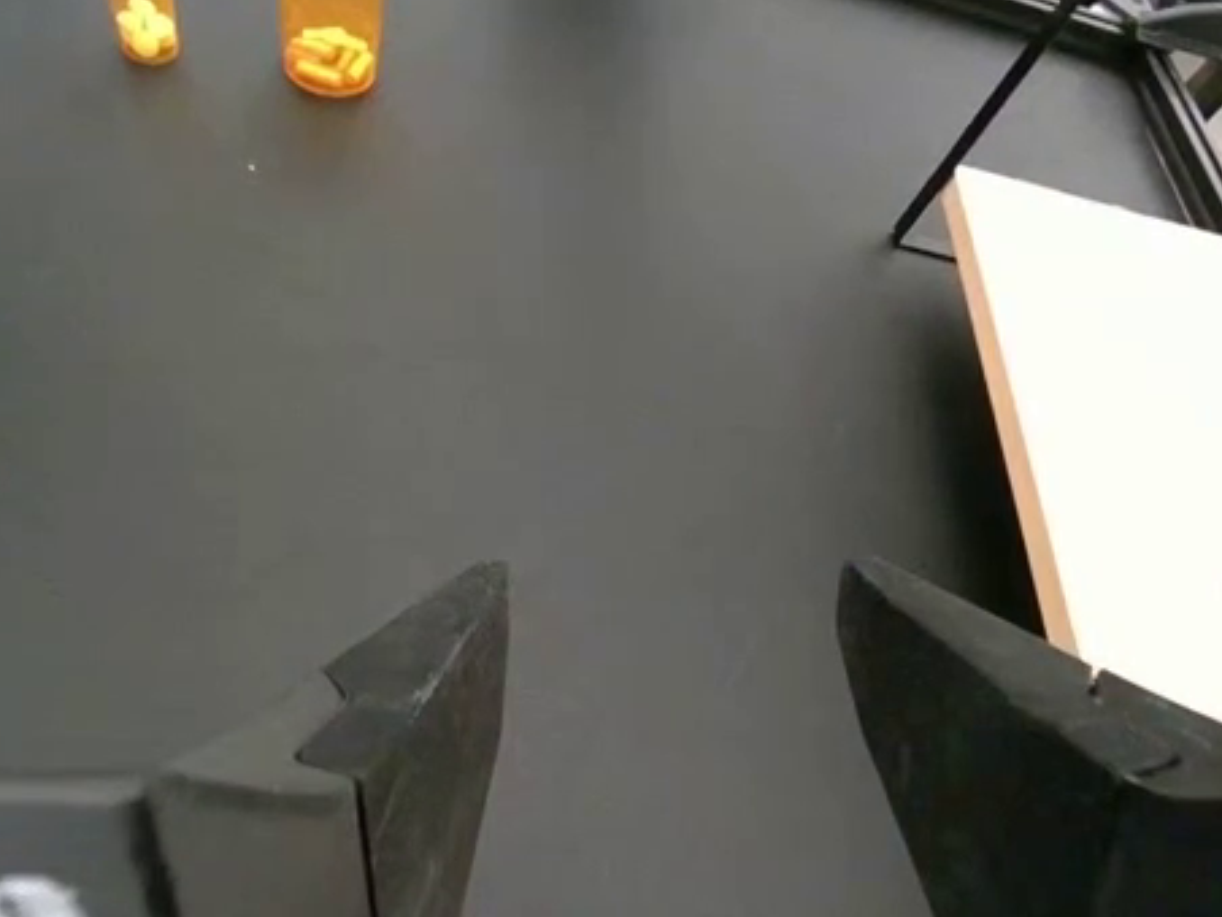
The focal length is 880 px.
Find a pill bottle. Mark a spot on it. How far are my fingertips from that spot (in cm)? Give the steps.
Where the fingertips would meet: pixel (674, 593), depth ≈ 10.9 cm
Pill bottle: pixel (328, 22), depth ≈ 34.0 cm
Ahead = object depth - fingertip depth = 34.0 - 10.9 = 23.1 cm
Right of the fingertips ≈ -11.2 cm
Down from the fingertips ≈ -18.3 cm
Distance = √(ahead² + right² + down²) = √(23.1² + (-11.2)² + (-18.3)²) = 31.5 cm
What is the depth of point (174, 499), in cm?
26.0
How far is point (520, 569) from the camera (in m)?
0.277
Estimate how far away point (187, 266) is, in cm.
30.4
